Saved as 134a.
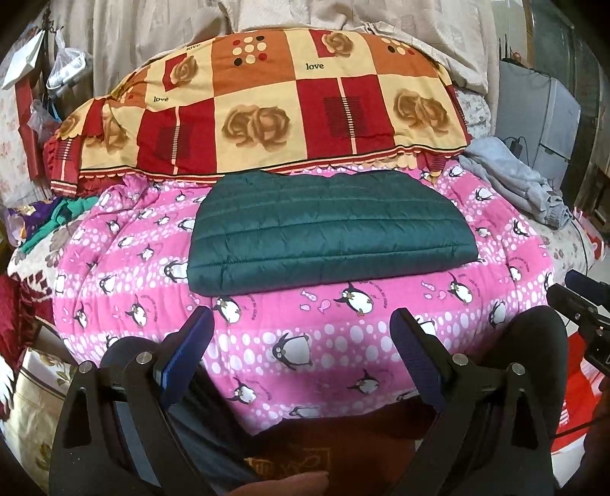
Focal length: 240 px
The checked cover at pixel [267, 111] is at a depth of 61.2 cm.
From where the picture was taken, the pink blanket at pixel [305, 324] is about 30.8 cm away.
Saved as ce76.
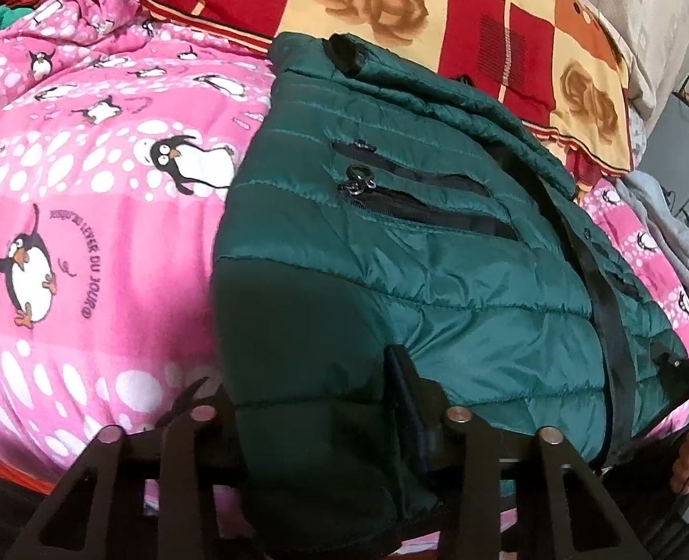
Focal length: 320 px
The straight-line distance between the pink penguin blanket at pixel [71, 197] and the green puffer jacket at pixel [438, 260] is 17.6 cm.
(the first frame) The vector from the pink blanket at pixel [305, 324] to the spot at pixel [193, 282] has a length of 16.3 cm.
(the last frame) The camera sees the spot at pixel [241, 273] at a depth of 9.9 cm.
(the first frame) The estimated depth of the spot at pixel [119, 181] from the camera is 51.5 cm.
